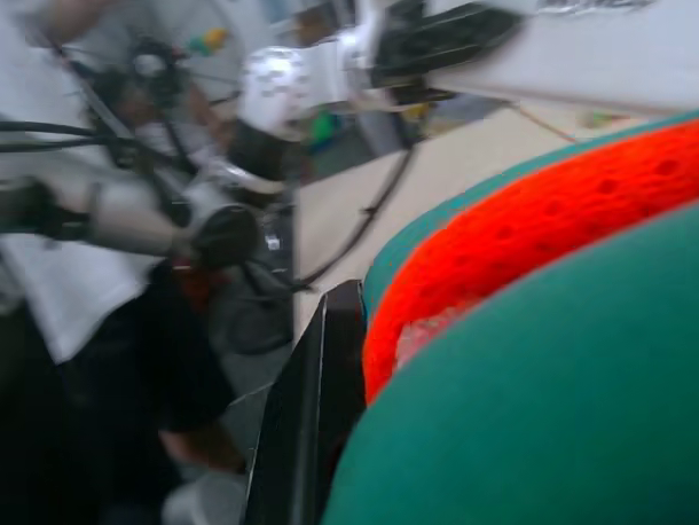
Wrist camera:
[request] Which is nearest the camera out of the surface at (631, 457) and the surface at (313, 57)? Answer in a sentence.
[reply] Between the surface at (631, 457) and the surface at (313, 57), the one more in the foreground is the surface at (631, 457).
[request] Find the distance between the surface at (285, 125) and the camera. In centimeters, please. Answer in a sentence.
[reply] The range from the camera to the surface at (285, 125) is 34.3 cm.
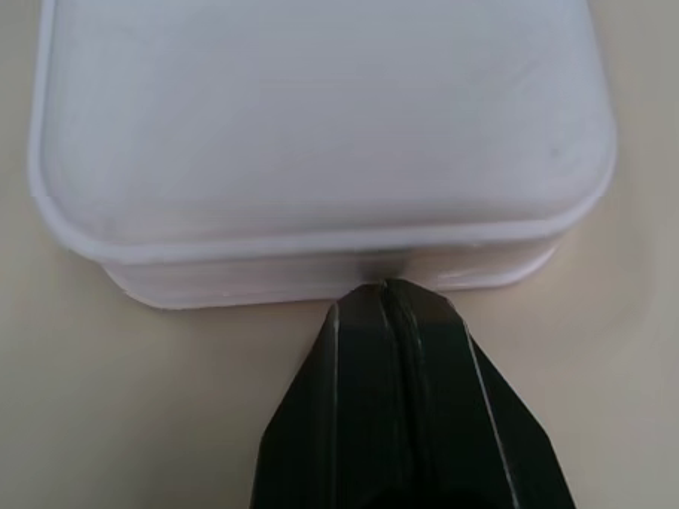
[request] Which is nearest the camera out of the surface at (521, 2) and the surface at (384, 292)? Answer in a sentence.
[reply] Between the surface at (521, 2) and the surface at (384, 292), the one more in the foreground is the surface at (384, 292).
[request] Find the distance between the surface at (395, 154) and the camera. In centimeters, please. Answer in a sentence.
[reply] The range from the camera to the surface at (395, 154) is 8.5 cm.
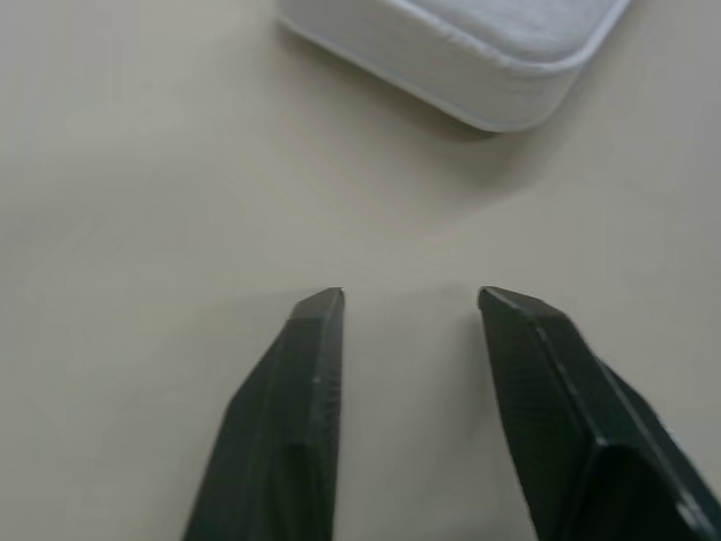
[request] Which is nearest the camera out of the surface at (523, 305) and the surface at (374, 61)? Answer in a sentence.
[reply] Between the surface at (523, 305) and the surface at (374, 61), the one more in the foreground is the surface at (523, 305).
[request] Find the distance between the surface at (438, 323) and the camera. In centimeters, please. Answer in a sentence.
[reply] The range from the camera to the surface at (438, 323) is 10.3 cm.
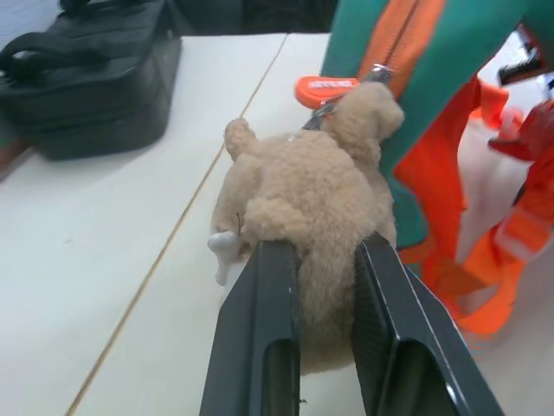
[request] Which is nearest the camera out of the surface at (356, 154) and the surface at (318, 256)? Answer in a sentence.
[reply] Between the surface at (356, 154) and the surface at (318, 256), the one more in the foreground is the surface at (318, 256).
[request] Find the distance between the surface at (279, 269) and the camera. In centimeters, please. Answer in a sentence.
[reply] The range from the camera to the surface at (279, 269) is 6.9 cm.
